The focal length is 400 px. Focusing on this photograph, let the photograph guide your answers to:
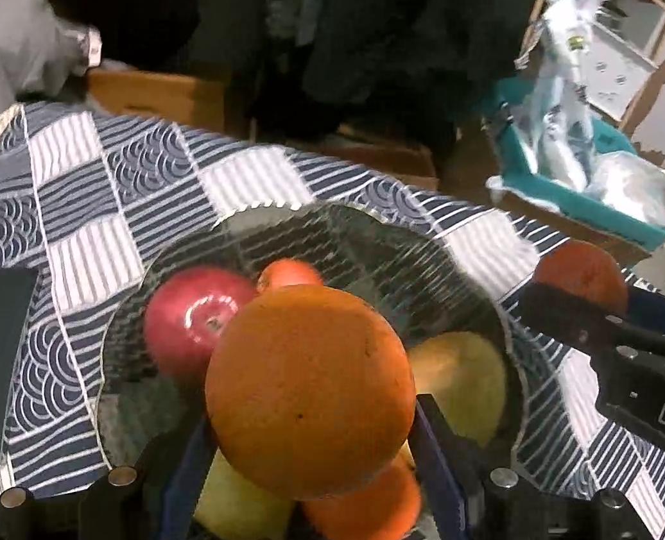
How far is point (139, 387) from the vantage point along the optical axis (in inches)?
8.73

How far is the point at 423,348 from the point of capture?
20.2 cm

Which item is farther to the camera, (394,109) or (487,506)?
(394,109)

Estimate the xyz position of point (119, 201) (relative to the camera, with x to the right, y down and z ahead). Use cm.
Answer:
(-17.7, -6.0, 29.2)

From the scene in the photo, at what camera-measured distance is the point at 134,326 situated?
0.211 meters

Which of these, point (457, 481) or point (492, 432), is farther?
point (492, 432)

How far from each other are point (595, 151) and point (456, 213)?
40.4cm

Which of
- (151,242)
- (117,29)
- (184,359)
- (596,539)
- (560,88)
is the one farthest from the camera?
(117,29)

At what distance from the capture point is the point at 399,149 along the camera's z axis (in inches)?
29.50

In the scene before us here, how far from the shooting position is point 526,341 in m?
0.264

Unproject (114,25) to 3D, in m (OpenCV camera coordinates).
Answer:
(-0.465, -0.551, 0.647)

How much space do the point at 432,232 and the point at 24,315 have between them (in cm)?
32.2

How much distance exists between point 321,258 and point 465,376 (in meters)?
0.144

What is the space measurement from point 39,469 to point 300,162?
1.007 feet

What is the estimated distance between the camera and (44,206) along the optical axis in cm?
27.5

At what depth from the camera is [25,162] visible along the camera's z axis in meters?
0.288

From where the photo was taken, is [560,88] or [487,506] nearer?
[487,506]

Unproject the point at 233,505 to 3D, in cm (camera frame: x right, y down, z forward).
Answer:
(-4.3, 10.3, 14.6)

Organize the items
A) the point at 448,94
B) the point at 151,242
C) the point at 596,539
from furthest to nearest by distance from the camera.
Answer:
the point at 448,94
the point at 151,242
the point at 596,539

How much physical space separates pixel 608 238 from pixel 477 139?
26.3cm

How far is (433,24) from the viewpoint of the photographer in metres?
0.487

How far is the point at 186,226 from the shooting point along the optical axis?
0.956ft
